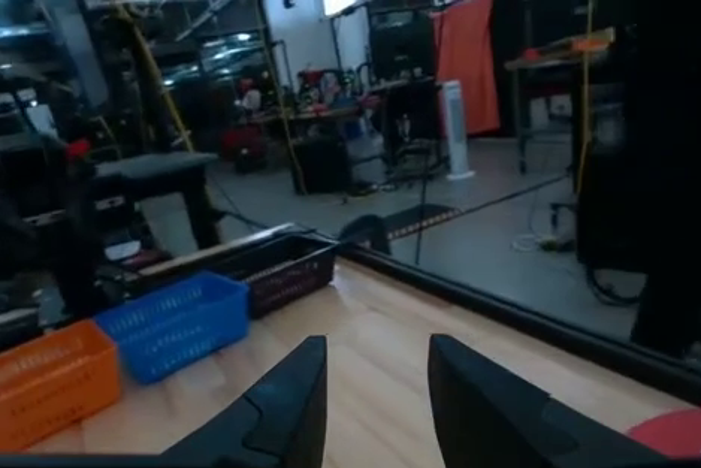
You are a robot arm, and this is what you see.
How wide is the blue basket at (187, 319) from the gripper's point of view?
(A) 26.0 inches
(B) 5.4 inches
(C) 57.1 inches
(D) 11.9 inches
B
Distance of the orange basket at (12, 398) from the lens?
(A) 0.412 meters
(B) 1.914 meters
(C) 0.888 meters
A
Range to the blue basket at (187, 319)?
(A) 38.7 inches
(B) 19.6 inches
B
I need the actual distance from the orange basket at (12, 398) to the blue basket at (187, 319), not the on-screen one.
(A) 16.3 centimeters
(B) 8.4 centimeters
A
